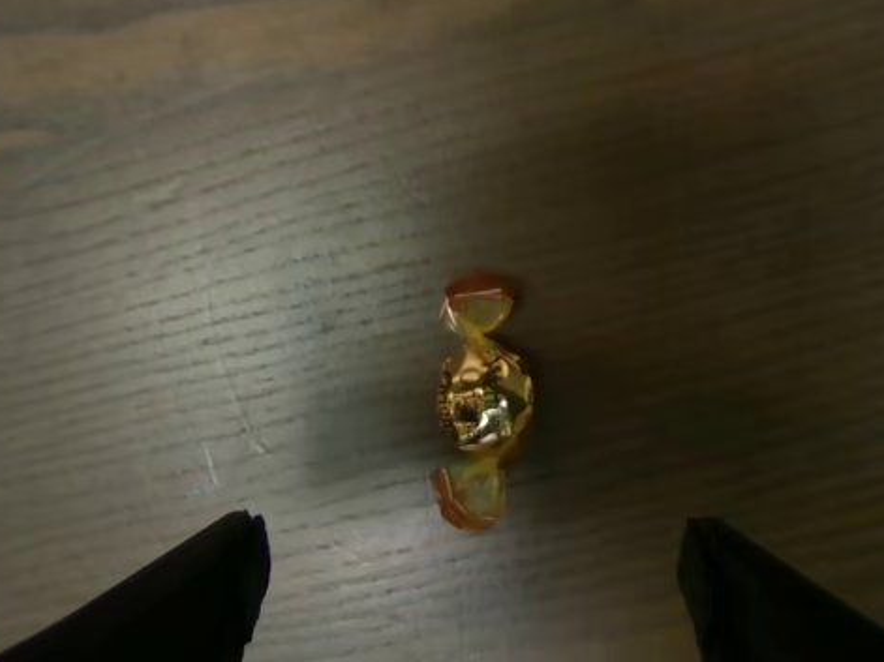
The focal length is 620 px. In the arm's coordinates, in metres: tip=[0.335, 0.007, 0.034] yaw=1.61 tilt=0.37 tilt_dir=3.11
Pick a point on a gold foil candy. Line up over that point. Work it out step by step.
Gold foil candy: pixel (485, 400)
Where the gripper would land: (479, 448)
Gap right in the picture ≈ 0.000 m
Gap up in the picture ≈ 0.010 m
Picture right, in the arm's axes = (cos(yaw), sin(yaw)) = (cos(1.61), sin(1.61)) = (-0.039, 0.999)
Picture up, in the arm's axes = (-sin(yaw), cos(yaw)) = (-0.999, -0.039)
Move = gap right × picture right + gap up × picture up = 0.000 × (-0.039, 0.999) + 0.010 × (-0.999, -0.039) = (-0.010, 0.000) m
Goal = tip + move = (0.335, 0.007) + (-0.010, 0.000) = (0.325, 0.007) m
Distance to move = √((-0.010)² + 0.000²) = 0.010 m
Lined up before the move (within 0.02 m)? 0.010 < 0.02, so yes
